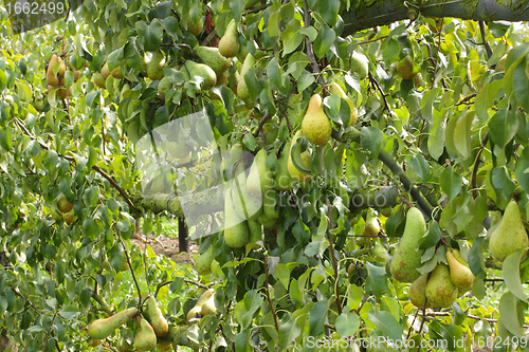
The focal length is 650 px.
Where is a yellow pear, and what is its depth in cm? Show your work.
Position in the image: (316, 123)
Opposite edges: (313, 95), (318, 145)
Apparent size = √((318 - 313)² + (145 - 95)²) = 50 px
Actual size ≈ 8.7 cm
Depth = focal length · actual size / apparent size = 650 · 8.7 / 50 = 113.1 cm
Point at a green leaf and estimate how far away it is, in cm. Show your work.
Position in the image: (510, 314)
Opposite edges: (505, 293), (515, 335)
Apparent size = √((515 - 505)² + (335 - 293)²) = 43 px
Actual size ≈ 6.6 cm
Depth = focal length · actual size / apparent size = 650 · 6.6 / 43 = 99.8 cm
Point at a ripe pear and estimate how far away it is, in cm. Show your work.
Position in the image: (409, 248)
Opposite edges: (402, 281), (417, 208)
Apparent size = √((417 - 402)² + (281 - 208)²) = 75 px
Actual size ≈ 14.2 cm
Depth = focal length · actual size / apparent size = 650 · 14.2 / 75 = 123.1 cm
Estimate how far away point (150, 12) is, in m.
1.500
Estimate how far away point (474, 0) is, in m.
1.295
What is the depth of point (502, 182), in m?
0.991
